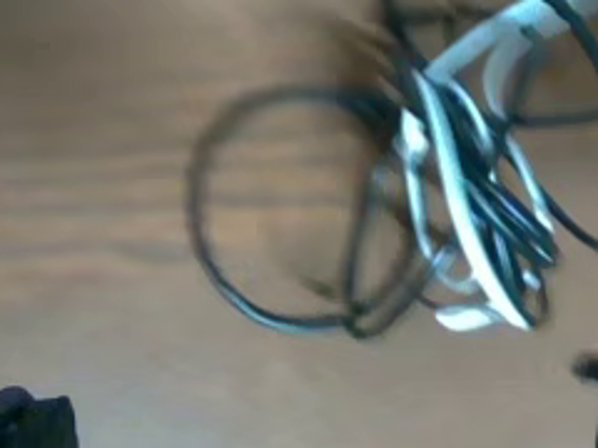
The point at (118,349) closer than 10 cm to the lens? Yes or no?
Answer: No
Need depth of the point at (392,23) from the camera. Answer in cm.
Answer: Seen from the camera, the point at (392,23) lies at a depth of 38.7 cm.
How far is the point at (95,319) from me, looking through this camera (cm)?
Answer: From where the picture was taken, the point at (95,319) is about 31.3 cm away.
